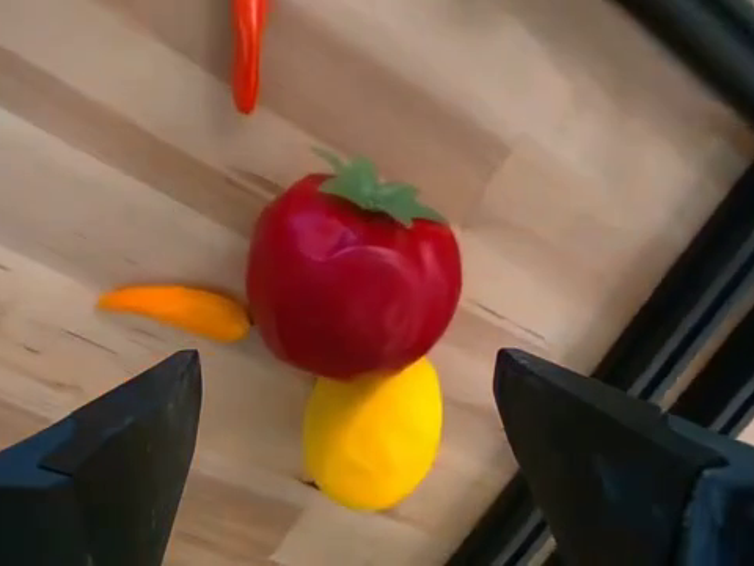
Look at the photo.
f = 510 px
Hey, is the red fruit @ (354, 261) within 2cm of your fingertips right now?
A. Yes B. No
B
